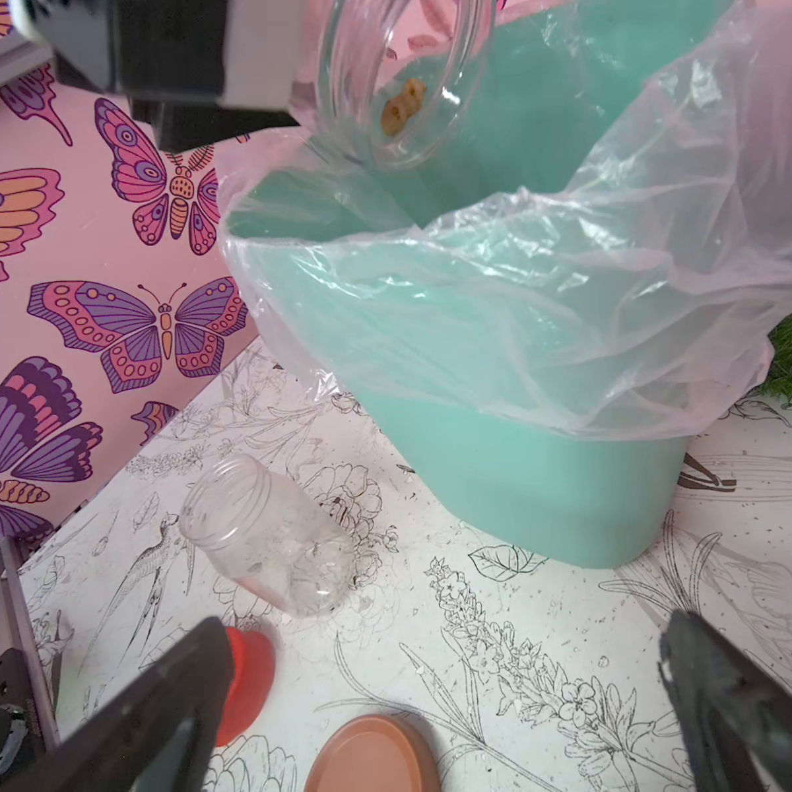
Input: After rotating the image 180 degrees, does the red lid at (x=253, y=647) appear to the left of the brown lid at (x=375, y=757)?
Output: no
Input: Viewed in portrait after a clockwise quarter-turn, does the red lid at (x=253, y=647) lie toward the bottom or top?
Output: top
